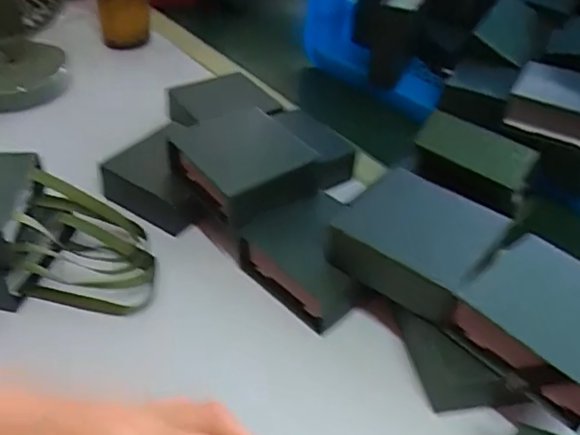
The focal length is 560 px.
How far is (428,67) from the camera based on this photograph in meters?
0.772

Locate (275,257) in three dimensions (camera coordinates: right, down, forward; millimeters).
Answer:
(-11, 30, 427)

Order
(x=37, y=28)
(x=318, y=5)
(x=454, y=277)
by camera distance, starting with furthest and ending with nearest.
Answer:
(x=318, y=5)
(x=37, y=28)
(x=454, y=277)

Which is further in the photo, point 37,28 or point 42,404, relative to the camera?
point 37,28

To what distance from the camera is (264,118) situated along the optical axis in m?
0.492

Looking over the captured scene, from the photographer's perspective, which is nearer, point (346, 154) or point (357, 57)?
point (346, 154)

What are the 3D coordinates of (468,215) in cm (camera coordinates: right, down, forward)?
(12.1, -0.2, 39.0)

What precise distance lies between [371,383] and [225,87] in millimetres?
355

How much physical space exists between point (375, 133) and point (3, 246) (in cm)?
49.1

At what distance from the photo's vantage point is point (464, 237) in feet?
1.235

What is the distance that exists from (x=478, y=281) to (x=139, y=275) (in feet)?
0.767

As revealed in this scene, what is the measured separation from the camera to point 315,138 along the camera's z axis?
1.699ft

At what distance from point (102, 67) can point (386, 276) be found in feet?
1.419

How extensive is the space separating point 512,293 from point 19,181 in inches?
13.63

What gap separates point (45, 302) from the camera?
40.0 cm

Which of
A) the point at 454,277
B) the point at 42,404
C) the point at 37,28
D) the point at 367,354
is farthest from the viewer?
the point at 37,28

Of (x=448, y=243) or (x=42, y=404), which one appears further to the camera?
(x=448, y=243)

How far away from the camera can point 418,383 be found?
1.226ft

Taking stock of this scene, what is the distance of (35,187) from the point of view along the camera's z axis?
1.371ft

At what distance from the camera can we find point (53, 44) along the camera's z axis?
607 mm

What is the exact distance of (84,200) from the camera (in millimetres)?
421

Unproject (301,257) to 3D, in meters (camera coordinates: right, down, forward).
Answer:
(0.008, 0.029, 0.422)

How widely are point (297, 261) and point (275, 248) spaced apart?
0.019 m
